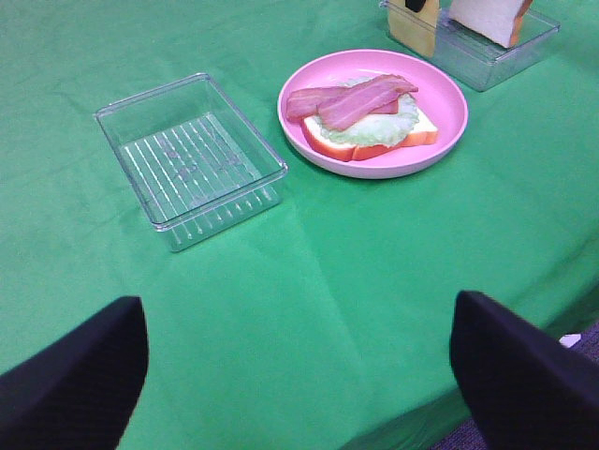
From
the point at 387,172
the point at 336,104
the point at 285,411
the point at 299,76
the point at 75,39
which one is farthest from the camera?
the point at 75,39

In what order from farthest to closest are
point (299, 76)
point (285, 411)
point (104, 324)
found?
point (299, 76), point (285, 411), point (104, 324)

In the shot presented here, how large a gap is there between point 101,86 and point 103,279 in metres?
0.30

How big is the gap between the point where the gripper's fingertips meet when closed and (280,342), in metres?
0.27

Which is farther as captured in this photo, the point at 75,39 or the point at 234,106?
the point at 75,39

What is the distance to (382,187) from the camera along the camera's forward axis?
479 mm

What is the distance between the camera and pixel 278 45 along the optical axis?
661mm

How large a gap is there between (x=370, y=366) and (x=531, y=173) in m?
0.28

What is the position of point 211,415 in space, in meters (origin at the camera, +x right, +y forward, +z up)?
(-0.062, 0.339, -0.154)

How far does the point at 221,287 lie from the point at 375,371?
14.8cm

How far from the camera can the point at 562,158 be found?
0.50 meters

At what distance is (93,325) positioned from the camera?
0.10 meters

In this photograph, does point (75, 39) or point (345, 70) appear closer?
point (345, 70)

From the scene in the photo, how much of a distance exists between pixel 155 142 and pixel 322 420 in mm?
351

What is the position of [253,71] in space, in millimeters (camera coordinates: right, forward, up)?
(-60, 621, 178)

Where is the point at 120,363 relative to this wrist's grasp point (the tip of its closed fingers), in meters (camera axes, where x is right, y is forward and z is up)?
(-0.039, -0.018, -0.003)

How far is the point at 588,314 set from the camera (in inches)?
18.08

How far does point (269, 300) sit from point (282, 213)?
97 mm

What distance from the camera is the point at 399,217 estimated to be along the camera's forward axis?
1.489ft

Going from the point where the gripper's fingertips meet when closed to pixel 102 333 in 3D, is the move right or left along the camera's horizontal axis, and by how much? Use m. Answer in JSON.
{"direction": "left", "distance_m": 0.040}

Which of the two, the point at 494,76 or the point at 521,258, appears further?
the point at 494,76

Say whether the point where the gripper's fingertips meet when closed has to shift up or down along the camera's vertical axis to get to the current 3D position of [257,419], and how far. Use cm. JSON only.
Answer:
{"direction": "down", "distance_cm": 12.4}

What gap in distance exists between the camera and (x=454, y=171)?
49.2 centimetres

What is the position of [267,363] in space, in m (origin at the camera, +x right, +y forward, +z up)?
(-0.024, 0.363, -0.124)

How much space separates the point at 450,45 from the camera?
58.5 centimetres

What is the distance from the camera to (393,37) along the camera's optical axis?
0.66 m

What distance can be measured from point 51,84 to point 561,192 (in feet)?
2.04
